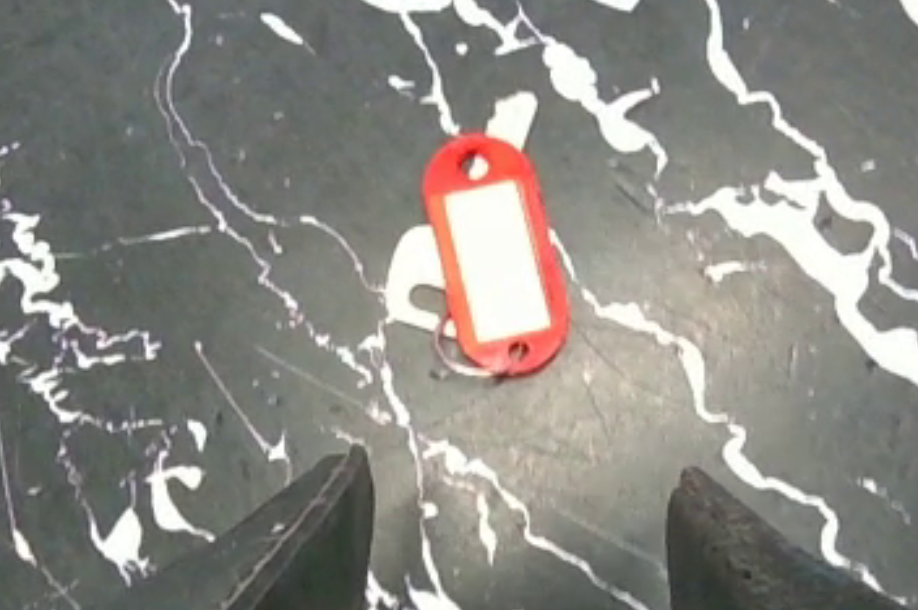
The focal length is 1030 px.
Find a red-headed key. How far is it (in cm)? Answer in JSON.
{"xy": [491, 264], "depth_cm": 19.8}
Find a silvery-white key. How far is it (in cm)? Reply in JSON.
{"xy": [408, 280], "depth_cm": 20.2}
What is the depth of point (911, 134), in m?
0.206
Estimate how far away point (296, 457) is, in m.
0.197
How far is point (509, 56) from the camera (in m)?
0.211
